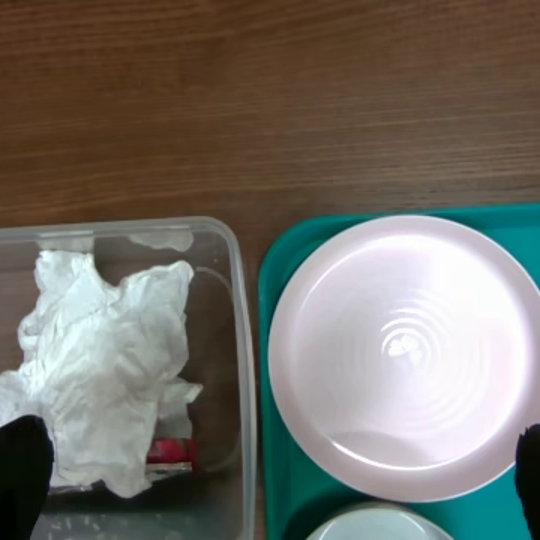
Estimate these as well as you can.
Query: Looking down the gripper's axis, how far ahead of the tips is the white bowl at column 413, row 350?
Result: 20.9 cm.
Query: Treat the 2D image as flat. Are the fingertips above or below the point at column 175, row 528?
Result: Above.
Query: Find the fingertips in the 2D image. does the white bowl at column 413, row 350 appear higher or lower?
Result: Higher.
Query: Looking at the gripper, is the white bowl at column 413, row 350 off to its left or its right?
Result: Right.
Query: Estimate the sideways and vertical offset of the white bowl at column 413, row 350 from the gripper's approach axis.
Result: Right: 8.8 cm / down: 12.5 cm.
